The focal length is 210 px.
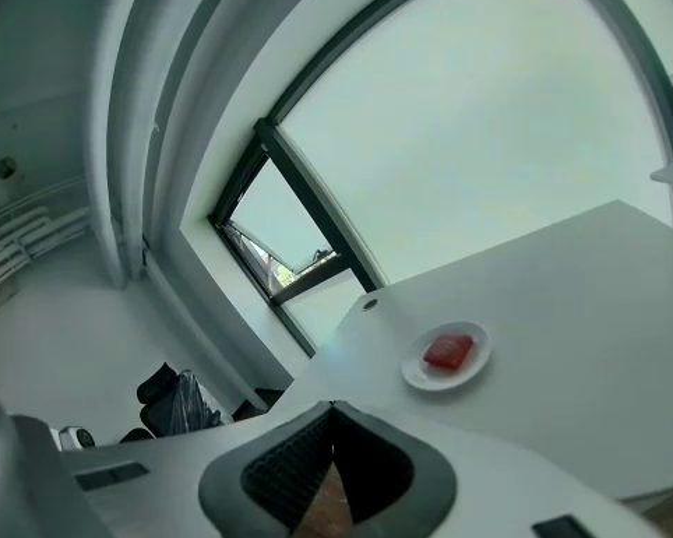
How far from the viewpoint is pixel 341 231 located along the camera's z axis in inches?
41.67

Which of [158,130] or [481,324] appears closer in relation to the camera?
[481,324]

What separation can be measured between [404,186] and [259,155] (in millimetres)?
810

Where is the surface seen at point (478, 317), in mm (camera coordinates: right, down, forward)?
(256, 82, 334)

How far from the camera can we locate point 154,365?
1.546 metres

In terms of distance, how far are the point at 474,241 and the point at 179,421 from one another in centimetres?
187.0

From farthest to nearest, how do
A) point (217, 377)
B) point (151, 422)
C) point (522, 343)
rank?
point (217, 377), point (151, 422), point (522, 343)

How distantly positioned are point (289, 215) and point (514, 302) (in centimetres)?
132.7

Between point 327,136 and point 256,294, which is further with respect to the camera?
point 256,294

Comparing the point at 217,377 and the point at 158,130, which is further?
the point at 217,377

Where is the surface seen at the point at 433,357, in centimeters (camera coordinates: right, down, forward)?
(15.3, 13.5, 29.6)

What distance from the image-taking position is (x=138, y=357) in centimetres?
147.7

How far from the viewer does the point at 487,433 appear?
158 mm

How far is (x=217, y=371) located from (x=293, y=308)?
1.283m

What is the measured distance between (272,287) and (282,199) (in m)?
0.711

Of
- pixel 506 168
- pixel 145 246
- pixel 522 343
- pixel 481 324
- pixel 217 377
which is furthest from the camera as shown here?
pixel 217 377

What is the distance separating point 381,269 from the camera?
1.137 m

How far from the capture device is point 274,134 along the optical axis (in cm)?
99.0

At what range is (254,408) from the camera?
188.1 cm

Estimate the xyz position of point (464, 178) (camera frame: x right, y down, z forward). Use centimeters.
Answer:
(51.0, -37.3, 75.9)

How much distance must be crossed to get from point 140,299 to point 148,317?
21.4 cm

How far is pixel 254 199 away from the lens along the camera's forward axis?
4.686 feet

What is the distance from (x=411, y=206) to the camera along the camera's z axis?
91.7 centimetres
